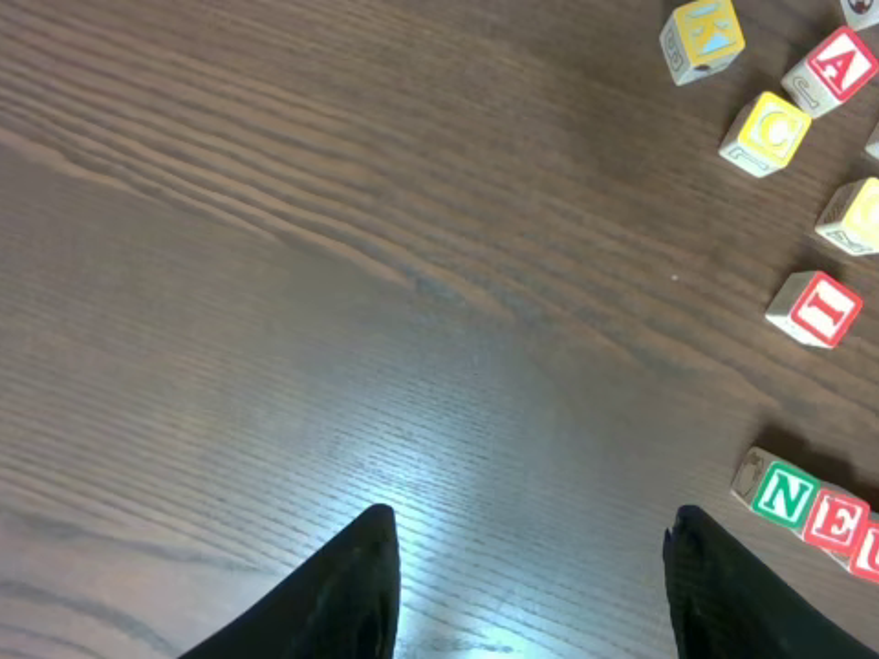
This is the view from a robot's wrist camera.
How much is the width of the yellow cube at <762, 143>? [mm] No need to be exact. approx. 35 mm
